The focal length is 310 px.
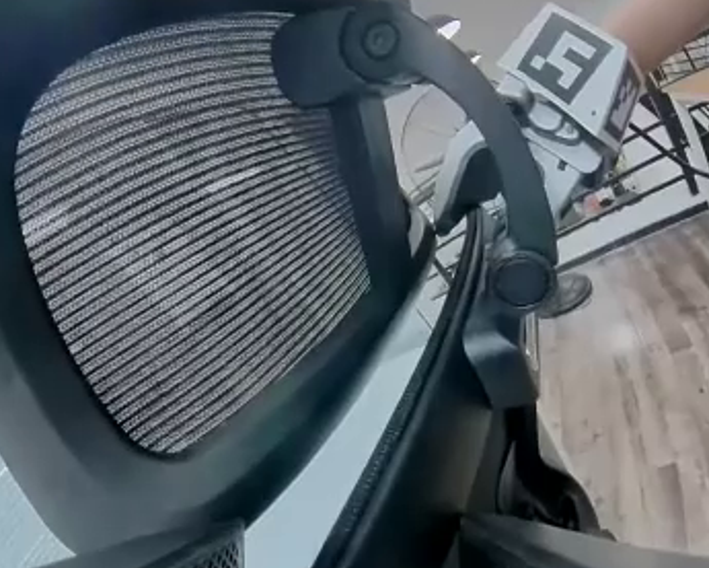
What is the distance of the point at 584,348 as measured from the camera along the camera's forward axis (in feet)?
3.813

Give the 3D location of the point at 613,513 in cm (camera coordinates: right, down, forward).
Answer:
(76.6, 61.1, 56.7)

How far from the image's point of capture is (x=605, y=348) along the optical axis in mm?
1079

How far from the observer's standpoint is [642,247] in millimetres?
1416

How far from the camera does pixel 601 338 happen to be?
1.142m

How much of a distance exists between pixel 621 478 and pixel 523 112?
105.0cm

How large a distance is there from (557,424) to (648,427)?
0.334 m

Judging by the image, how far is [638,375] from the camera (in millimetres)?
864

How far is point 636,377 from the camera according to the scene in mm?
865

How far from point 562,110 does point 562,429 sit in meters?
1.146

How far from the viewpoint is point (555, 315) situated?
149.5 cm

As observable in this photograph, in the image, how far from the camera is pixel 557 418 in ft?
3.210

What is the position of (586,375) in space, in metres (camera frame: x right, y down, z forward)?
(0.949, 0.324, 1.042)

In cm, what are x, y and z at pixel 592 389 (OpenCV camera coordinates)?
(92.6, 36.0, 96.6)

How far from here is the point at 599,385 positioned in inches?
37.84
